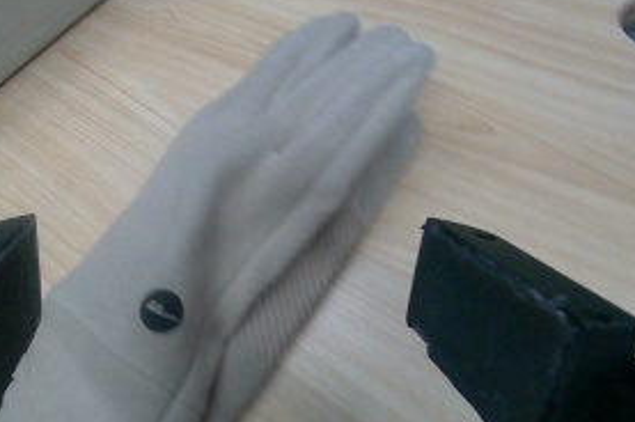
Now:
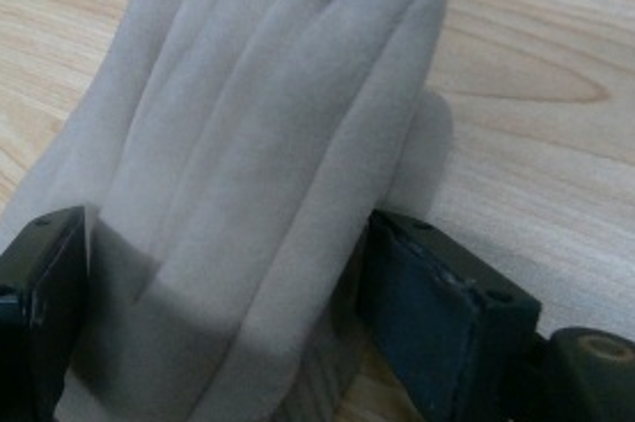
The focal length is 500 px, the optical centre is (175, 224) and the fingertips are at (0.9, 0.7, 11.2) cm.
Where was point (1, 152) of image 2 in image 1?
[166, 124]
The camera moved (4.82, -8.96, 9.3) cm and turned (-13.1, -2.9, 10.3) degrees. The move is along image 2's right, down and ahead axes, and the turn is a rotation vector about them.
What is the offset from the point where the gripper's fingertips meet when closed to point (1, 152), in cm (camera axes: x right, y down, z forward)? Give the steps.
Match in image 1: (166, 124)
Lens distortion: small
With the camera's turn undone = (166, 124) rotated by (13.1, 2.9, -10.3) degrees = (162, -1)
Shift in x = 162 − 1 = 161 px
Pixels from centre = 162 − 175 = -13 px
Depth = (focal length × move right − pixels from centre × move ahead) / shift = (500 × 4.82 − (-13) × 9.3) / 161 = (2410 − (-120.9)) / 161 = 2530.9 / 161 = 15.7 cm
Right of the camera = (x − centre x) × depth / focal length = (1 − 175) × 15.7 / 500 = -5.5 cm
Down from the camera = (y − centre y) × depth / focal length = (152 − 224) × 15.7 / 500 = -2.3 cm
From the fingertips = (right, down, depth) − fingertips = (-5.5, -2.3, 15.7) − (0.9, 0.7, 11.2) = (-6.4, -3.0, 4.5) cm
Between the fingers? no
